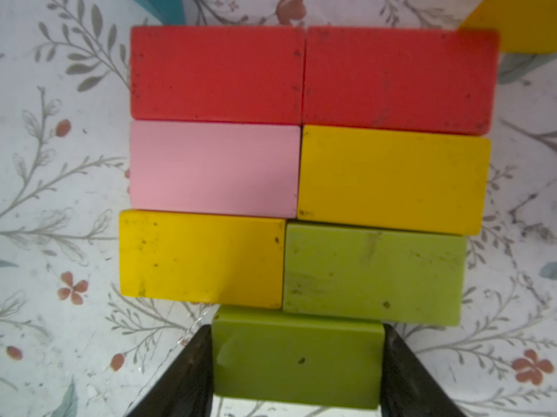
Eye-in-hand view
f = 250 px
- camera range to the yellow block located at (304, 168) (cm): 8.2
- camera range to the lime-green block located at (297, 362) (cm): 8.6
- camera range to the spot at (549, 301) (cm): 8.8
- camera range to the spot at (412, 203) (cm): 7.8
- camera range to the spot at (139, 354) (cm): 11.4
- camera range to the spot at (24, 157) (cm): 11.4
